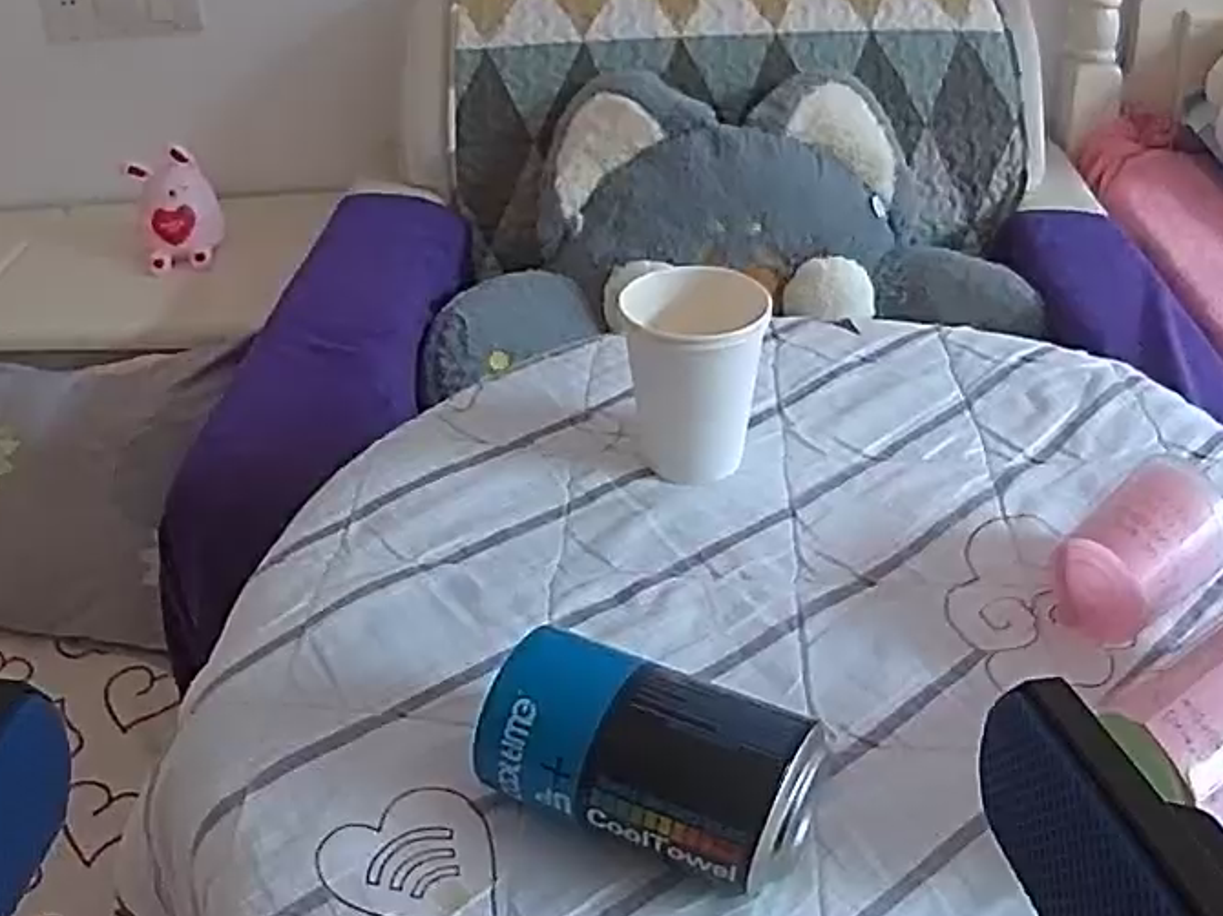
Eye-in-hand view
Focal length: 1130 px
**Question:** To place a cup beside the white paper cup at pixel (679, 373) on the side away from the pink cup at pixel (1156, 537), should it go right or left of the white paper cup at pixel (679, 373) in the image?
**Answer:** Left

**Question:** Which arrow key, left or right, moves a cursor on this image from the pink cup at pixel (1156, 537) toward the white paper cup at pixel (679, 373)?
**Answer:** Left

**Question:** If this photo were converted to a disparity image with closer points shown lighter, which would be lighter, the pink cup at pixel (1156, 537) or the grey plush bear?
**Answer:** The pink cup

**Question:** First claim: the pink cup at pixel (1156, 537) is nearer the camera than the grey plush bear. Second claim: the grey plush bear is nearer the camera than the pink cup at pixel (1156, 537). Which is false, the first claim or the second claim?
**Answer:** The second claim

